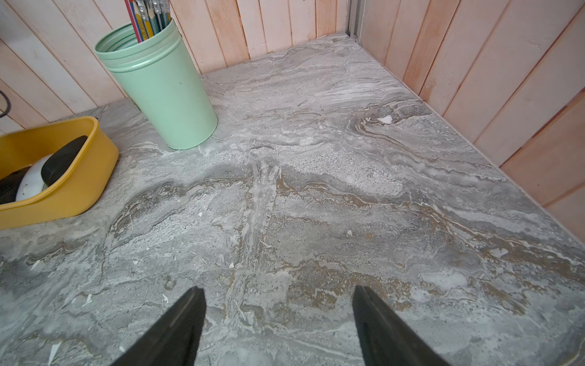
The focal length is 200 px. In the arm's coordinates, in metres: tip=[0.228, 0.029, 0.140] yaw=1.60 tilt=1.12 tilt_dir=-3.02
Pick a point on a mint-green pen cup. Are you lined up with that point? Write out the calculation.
Mint-green pen cup: pixel (151, 66)
Going straight down, the gripper lands at: (307, 322)
Error right in the image ≈ -0.176 m
Error up in the image ≈ 0.257 m
Image right, in the arm's axes = (cos(yaw), sin(yaw)) = (cos(1.60), sin(1.60)) = (-0.029, 1.000)
Image up, in the arm's axes = (-sin(yaw), cos(yaw)) = (-1.000, -0.029)
Move = error right * image right + error up * image up = -0.176 * (-0.029, 1.000) + 0.257 * (-1.000, -0.029) = (-0.252, -0.183) m
Goal = tip + move = (0.228, 0.029) + (-0.252, -0.183) = (-0.024, -0.154) m
Length of the move = sqrt((-0.252)^2 + (-0.183)^2) = 0.311 m
Lined up (within 0.02 m)? 0.311 >= 0.02, so no
